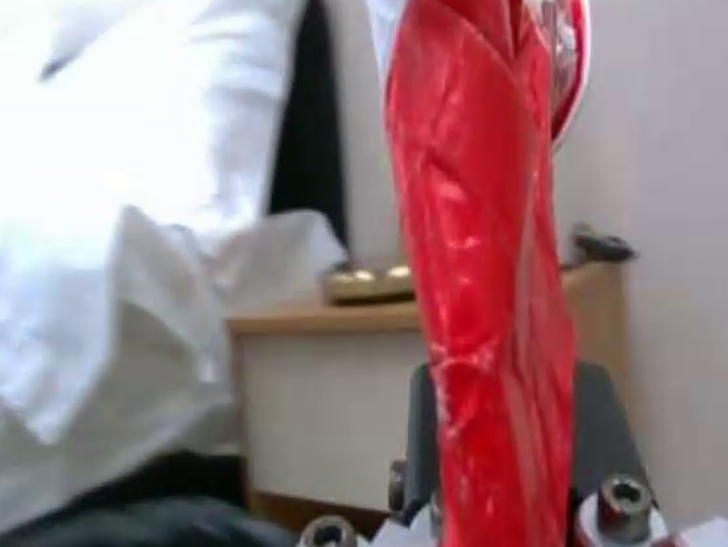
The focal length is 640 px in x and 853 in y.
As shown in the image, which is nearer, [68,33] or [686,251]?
[686,251]

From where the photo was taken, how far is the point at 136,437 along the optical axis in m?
0.698

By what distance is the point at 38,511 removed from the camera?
0.632 meters

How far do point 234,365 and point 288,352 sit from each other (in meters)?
0.091

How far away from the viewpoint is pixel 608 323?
0.721m

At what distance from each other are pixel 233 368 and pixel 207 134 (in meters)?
0.315

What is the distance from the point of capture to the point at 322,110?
1.143 meters

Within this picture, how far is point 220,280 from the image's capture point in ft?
2.921

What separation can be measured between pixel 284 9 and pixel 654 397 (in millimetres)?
745

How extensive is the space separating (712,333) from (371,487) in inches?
19.54

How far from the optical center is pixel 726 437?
2.626 ft

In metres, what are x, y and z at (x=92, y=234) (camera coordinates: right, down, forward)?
(-0.248, -0.024, 0.625)

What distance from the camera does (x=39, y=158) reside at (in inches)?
43.63

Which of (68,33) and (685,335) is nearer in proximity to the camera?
(685,335)

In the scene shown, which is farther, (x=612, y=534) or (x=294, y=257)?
(x=294, y=257)

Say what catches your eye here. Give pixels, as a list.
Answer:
- snack wrapper (492, 274)

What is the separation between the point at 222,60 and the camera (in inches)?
40.81

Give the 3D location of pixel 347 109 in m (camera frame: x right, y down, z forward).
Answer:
(-0.025, -0.212, 1.148)
